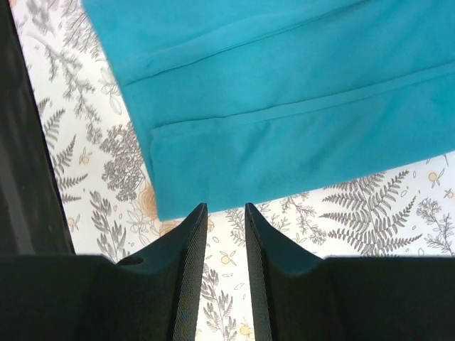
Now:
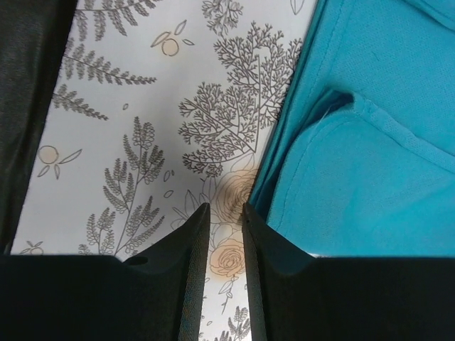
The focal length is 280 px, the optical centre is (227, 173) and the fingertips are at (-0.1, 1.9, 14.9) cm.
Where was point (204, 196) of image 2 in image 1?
[136, 210]
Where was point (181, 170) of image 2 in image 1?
[119, 203]
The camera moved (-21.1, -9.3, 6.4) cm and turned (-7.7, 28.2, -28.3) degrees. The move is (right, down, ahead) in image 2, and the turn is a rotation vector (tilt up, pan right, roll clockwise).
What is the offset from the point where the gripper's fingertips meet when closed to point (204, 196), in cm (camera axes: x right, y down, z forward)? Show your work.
Same point in image 1: (136, 210)
Lens distortion: small
With the camera's turn undone = (136, 210) rotated by (7.7, -28.2, 28.3) degrees = (-59, 71)
Parallax in x = -59 − 204 = -263 px
Pixels from centre = -59 − 227 = -286 px
Depth = (focal length × move right − pixels from centre × move ahead) / parallax = (280 × (-21.1) − (-286) × 6.4) / (-263) = (-5908 − (-1830.4)) / (-263) = -4077.6 / (-263) = 15.5 cm
Right of the camera = (x − centre x) × depth / focal length = (204 − 227) × 15.5 / 280 = -1.3 cm
Down from the camera = (y − centre y) × depth / focal length = (196 − 173) × 15.5 / 280 = 1.3 cm
From the fingertips = (right, down, depth) − fingertips = (-1.3, 1.3, 15.5) − (-0.1, 1.9, 14.9) = (-1.2, -0.6, 0.6) cm
If I closed now, would that point be between the fingertips? maybe
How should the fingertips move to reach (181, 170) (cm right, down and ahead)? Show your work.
Same point in image 1: (119, 203)
Lens distortion: small
With the camera's turn undone = (119, 203) rotated by (7.7, -28.2, 28.3) degrees = (-85, 48)
Parallax in x = -85 − 181 = -266 px
Pixels from centre = -85 − 227 = -312 px
Depth = (focal length × move right − pixels from centre × move ahead) / parallax = (280 × (-21.1) − (-312) × 6.4) / (-266) = (-5908 − (-1996.8)) / (-266) = -3911.2 / (-266) = 14.7 cm
Right of the camera = (x − centre x) × depth / focal length = (181 − 227) × 14.7 / 280 = -2.4 cm
Down from the camera = (y − centre y) × depth / focal length = (170 − 173) × 14.7 / 280 = -0.2 cm
From the fingertips = (right, down, depth) − fingertips = (-2.4, -0.2, 14.7) − (-0.1, 1.9, 14.9) = (-2.3, -2.1, -0.2) cm
If I closed now, would that point be between the fingertips? maybe
